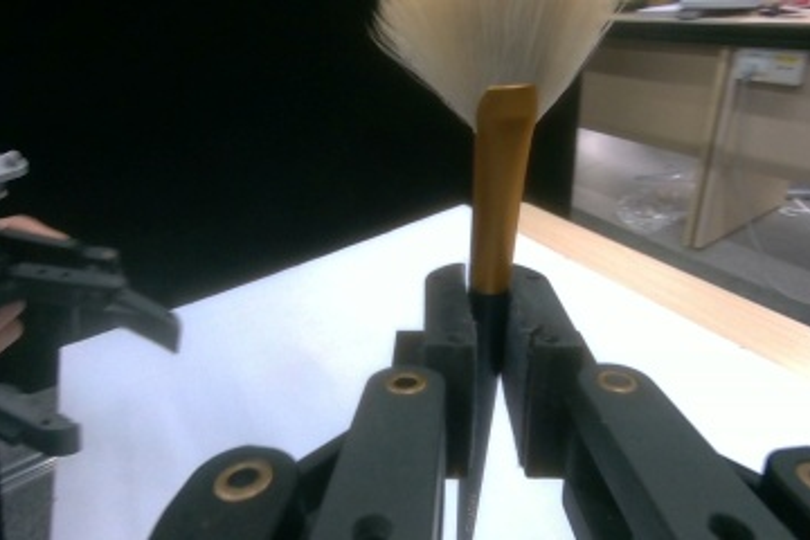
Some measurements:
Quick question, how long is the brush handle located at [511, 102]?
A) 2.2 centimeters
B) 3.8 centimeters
B
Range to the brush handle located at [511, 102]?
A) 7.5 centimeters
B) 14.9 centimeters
A
